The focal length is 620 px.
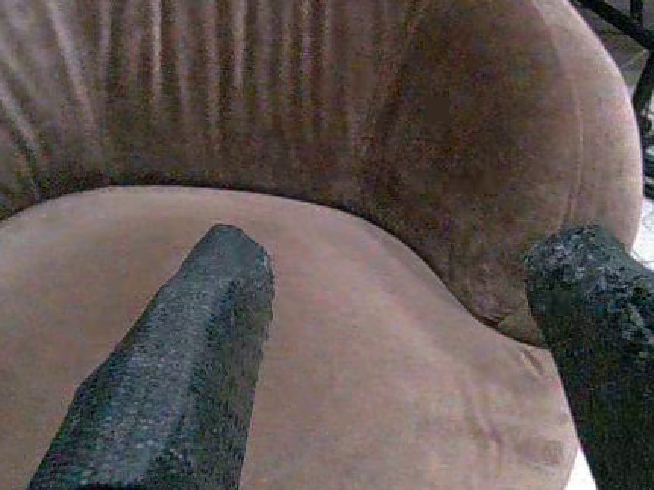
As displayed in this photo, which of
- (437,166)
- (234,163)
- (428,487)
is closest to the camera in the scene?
(428,487)

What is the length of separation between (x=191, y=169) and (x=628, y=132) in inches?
19.86

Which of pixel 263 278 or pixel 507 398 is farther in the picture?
pixel 507 398

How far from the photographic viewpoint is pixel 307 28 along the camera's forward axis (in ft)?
2.344

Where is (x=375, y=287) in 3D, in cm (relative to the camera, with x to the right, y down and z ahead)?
(5.4, 4.6, 67.6)

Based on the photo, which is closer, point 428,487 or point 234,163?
point 428,487

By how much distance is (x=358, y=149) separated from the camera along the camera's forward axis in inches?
29.62

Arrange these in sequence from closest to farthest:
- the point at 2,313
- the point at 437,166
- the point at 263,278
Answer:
the point at 263,278 → the point at 2,313 → the point at 437,166

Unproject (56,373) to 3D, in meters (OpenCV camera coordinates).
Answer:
(-0.222, 0.106, 0.524)

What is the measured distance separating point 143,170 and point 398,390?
0.429 metres

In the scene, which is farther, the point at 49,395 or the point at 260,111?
the point at 260,111

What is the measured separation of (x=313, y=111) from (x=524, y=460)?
44.6 cm

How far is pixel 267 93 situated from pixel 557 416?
47.9 cm

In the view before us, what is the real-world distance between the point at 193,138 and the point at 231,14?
0.511 feet

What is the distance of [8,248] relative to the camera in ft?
2.159

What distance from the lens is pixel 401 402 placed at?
0.552 metres

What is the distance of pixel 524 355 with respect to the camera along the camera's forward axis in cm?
64.8

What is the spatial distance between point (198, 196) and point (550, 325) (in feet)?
2.316

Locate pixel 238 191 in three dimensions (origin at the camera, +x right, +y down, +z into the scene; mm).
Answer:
(-112, -68, 793)

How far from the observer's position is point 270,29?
2.351ft

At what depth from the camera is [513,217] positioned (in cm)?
60.1

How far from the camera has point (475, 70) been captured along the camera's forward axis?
64.1cm

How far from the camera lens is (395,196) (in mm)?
743
